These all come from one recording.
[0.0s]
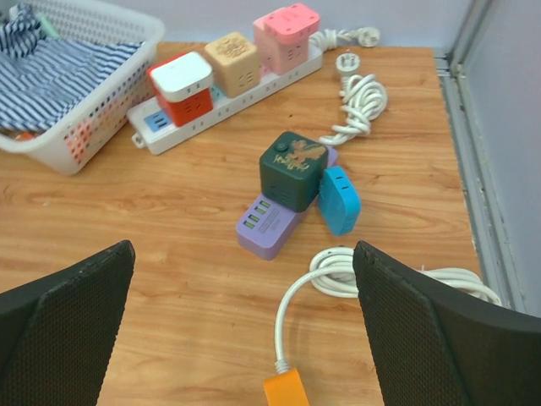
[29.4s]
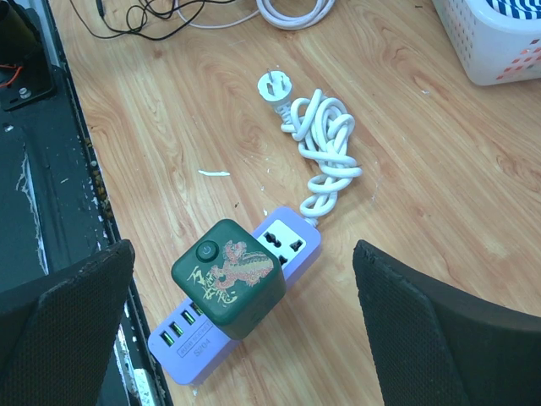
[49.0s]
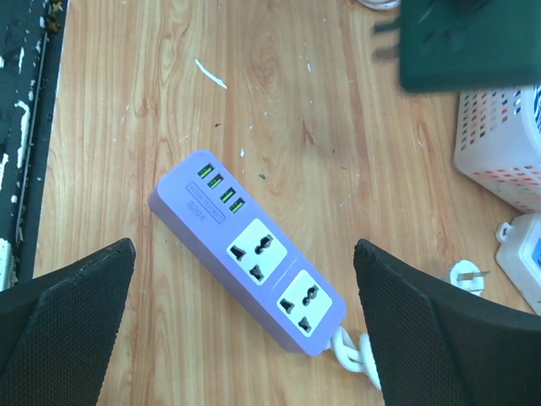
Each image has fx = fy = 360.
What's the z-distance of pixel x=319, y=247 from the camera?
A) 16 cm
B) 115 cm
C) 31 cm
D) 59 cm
C
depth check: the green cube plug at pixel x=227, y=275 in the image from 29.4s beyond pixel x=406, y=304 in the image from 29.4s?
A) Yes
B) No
A
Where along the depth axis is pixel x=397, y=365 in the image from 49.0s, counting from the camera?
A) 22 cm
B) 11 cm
B
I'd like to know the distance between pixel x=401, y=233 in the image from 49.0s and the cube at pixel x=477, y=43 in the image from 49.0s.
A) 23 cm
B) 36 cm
A
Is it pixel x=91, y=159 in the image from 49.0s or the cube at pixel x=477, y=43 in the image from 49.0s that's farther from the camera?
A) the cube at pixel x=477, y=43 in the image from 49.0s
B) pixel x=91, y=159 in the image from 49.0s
B
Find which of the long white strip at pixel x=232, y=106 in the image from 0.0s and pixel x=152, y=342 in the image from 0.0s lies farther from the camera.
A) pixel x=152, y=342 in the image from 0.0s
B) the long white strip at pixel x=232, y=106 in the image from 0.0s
B
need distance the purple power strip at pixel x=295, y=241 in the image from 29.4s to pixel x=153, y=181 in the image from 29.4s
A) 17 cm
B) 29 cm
A
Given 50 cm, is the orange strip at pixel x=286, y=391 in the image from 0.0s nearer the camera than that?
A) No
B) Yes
B
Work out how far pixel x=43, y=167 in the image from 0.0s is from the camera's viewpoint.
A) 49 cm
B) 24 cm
A
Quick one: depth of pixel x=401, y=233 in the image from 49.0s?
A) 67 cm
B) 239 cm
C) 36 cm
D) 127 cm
C
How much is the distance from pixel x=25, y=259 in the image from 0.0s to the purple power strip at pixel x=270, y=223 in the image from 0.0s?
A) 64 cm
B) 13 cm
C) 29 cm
C
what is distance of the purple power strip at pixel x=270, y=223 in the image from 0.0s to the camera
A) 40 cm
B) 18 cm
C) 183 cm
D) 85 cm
A
